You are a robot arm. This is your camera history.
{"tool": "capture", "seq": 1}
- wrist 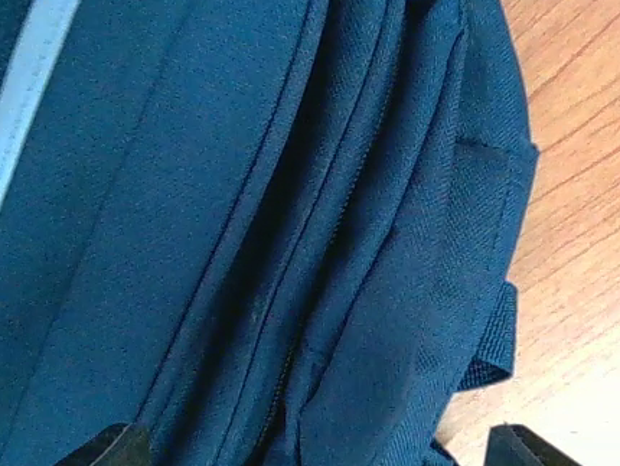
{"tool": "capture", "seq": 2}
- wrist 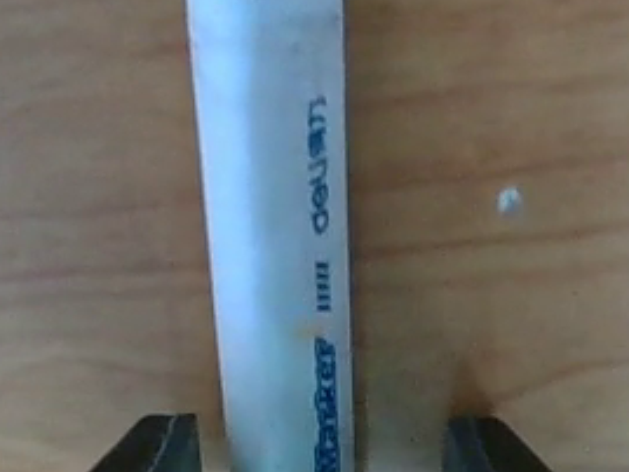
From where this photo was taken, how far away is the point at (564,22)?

3.0 inches.

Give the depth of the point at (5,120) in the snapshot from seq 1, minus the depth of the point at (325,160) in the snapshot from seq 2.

1.3 inches.

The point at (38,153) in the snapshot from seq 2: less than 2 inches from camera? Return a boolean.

False

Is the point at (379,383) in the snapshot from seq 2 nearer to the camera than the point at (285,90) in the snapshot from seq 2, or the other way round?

The point at (285,90) in the snapshot from seq 2.

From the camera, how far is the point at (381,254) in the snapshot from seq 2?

3.5 inches.

